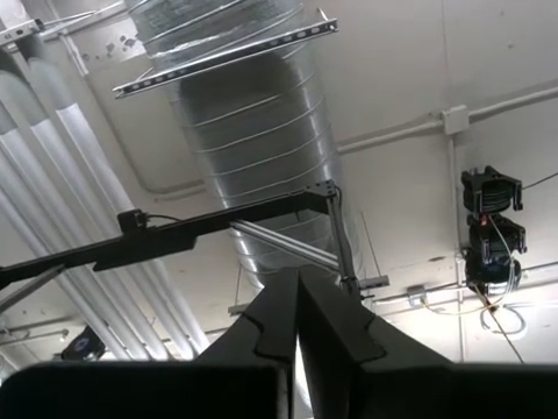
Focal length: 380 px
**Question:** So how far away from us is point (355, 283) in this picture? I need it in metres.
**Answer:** 0.520m.

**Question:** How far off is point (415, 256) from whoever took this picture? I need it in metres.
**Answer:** The camera is 2.517m from point (415, 256).

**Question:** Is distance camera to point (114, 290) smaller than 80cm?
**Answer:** No

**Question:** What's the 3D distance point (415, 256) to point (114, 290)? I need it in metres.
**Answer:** I get 1.853m.

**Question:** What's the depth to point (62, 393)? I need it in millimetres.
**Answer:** Maybe 34mm.

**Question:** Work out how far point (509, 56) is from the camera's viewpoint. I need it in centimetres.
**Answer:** It's about 187.9cm away.

